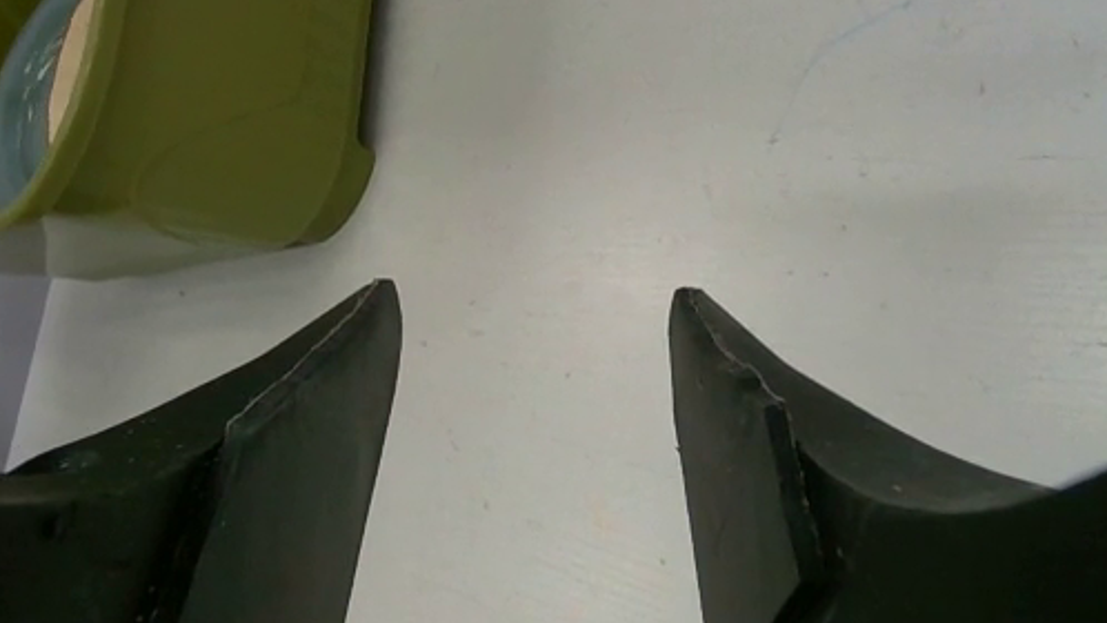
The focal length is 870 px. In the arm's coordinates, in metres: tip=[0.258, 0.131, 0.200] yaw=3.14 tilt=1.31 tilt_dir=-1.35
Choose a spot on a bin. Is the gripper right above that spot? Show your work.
Bin: at (192, 41)
Going straight down, the gripper lands at: (914, 407)
Offset right in the picture ≈ -0.265 m
Offset up in the picture ≈ 0.175 m
Picture right, in the arm's axes = (cos(yaw), sin(yaw)) = (cos(3.14), sin(3.14)) = (-1.000, 0.002)
Picture up, in the arm's axes = (-sin(yaw), cos(yaw)) = (-0.002, -1.000)
Move = offset right · picture right + offset up · picture up = -0.265 · (-1.000, 0.002) + 0.175 · (-0.002, -1.000) = (0.265, -0.176) m
Goal = tip + move = (0.258, 0.131) + (0.265, -0.176) = (0.523, -0.045) m
Distance to move = √(0.265² + (-0.176)²) = 0.318 m
Lined up (within 0.02 m)? 0.318 ≥ 0.02, so no
